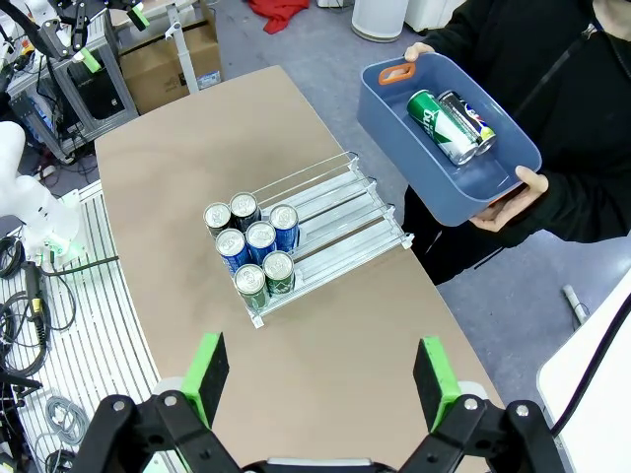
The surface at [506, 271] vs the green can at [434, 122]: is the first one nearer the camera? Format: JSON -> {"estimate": false}
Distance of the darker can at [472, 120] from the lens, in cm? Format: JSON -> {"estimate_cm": 51.0}
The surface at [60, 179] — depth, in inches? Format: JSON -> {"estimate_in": 70.1}
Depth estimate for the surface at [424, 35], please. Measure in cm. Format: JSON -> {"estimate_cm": 241.3}
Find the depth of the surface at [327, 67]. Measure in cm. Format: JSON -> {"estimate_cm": 219.4}
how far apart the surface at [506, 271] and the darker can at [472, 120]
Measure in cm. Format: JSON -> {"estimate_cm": 151.0}
